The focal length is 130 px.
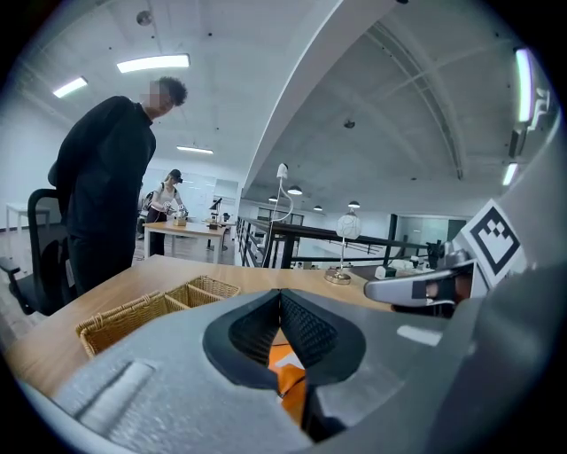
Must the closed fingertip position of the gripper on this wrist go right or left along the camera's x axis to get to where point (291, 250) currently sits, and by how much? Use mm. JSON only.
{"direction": "right", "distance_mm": 70}

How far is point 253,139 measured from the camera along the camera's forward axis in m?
4.005

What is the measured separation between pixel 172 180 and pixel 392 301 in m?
2.406

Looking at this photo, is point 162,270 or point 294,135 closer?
point 162,270

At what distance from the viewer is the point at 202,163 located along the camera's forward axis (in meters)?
4.424

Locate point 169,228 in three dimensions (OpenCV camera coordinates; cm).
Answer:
(-132.2, 4.9, 133.9)

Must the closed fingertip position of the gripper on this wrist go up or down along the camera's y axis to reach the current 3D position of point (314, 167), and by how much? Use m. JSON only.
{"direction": "up", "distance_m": 2.284}

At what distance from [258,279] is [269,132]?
1738 millimetres

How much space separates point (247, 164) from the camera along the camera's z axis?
5.061 m

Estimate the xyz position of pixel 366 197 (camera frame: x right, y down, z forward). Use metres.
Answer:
(4.428, -1.388, 6.112)

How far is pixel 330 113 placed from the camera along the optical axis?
2.330 m

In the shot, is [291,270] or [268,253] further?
[268,253]

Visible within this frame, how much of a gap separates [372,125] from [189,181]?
5.932m

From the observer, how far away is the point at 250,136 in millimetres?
3828

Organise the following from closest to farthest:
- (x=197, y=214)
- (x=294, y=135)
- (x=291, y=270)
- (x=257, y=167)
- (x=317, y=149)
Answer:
(x=291, y=270)
(x=257, y=167)
(x=294, y=135)
(x=317, y=149)
(x=197, y=214)

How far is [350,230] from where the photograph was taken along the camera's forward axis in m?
0.598

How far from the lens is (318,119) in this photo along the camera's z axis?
2.581 meters

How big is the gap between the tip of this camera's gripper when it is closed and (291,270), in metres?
0.691

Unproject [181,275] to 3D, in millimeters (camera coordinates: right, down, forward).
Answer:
(-391, 203, 441)

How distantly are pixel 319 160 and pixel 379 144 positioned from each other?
2.056 m

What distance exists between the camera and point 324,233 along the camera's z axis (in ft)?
3.329

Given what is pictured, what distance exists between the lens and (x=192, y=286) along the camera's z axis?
0.860 feet

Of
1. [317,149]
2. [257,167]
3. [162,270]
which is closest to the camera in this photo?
[162,270]

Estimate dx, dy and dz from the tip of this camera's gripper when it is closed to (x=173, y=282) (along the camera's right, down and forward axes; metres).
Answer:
(-0.383, 0.151, 0.265)

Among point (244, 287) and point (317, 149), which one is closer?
point (244, 287)

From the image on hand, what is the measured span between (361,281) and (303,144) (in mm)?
4032

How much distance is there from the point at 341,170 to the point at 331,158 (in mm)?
977
